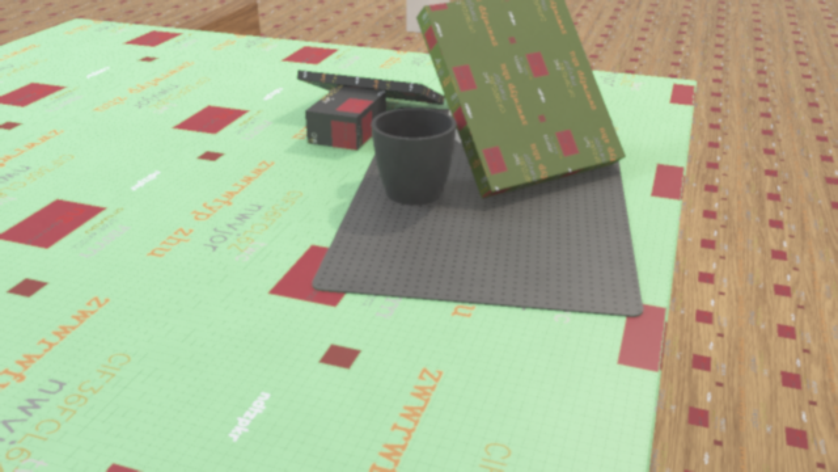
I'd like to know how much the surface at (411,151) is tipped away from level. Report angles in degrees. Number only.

87

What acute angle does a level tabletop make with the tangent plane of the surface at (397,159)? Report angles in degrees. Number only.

84

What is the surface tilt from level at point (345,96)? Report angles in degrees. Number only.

0

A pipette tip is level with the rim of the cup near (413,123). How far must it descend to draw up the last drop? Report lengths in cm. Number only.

6.7

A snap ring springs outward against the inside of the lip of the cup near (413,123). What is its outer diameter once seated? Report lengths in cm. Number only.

7.3

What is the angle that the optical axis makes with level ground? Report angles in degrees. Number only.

30

